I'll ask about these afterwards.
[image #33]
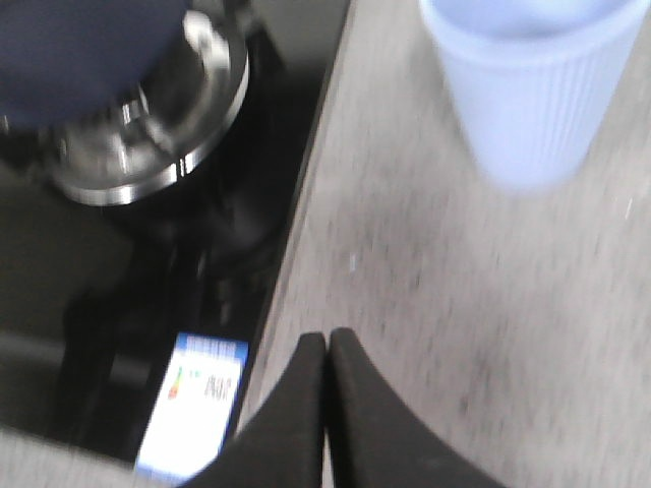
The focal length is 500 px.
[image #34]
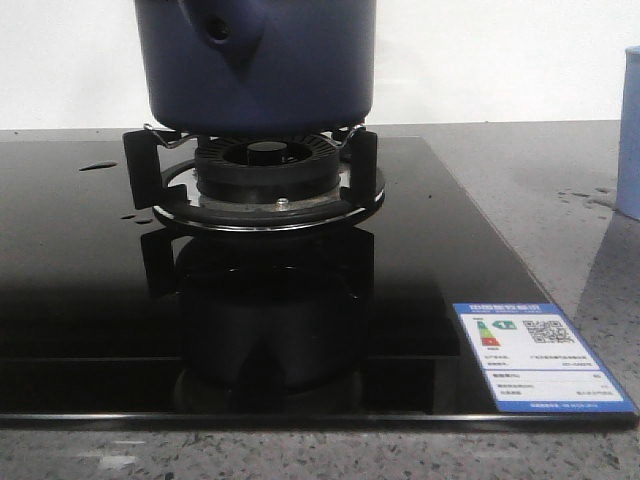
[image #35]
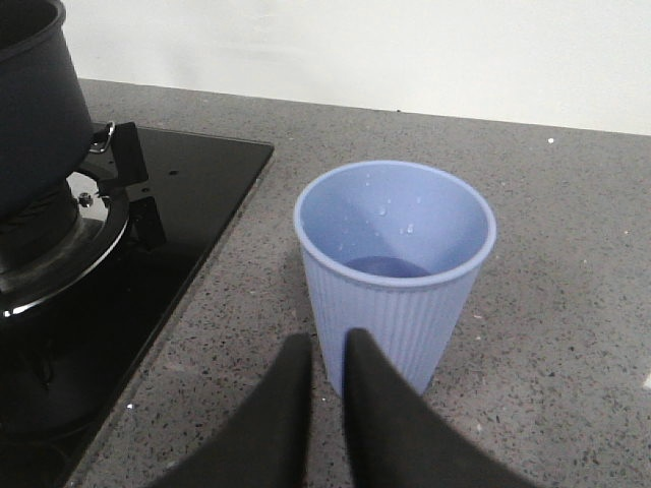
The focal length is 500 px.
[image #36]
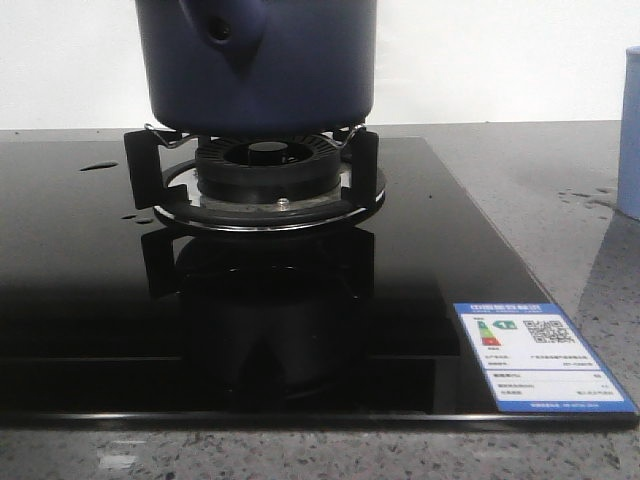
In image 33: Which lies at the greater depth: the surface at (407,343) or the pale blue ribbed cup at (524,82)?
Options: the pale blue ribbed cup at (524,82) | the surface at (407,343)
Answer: the surface at (407,343)
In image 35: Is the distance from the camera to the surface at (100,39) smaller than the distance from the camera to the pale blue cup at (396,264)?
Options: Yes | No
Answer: No
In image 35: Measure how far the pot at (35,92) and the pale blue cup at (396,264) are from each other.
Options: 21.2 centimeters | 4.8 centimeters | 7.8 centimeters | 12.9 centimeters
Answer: 21.2 centimeters
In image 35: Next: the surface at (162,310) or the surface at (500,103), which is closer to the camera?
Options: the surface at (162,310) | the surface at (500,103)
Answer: the surface at (162,310)
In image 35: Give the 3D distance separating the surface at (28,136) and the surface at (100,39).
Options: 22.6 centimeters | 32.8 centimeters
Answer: 32.8 centimeters
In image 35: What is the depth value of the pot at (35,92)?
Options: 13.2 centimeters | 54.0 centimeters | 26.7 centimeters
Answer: 26.7 centimeters
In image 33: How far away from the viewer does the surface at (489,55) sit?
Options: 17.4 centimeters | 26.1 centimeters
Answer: 17.4 centimeters
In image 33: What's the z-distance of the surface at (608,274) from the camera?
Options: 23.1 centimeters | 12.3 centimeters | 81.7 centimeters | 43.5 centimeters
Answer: 23.1 centimeters
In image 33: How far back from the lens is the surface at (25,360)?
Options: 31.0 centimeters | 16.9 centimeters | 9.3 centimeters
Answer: 31.0 centimeters
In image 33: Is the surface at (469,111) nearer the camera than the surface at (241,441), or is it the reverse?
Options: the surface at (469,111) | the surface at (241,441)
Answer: the surface at (241,441)
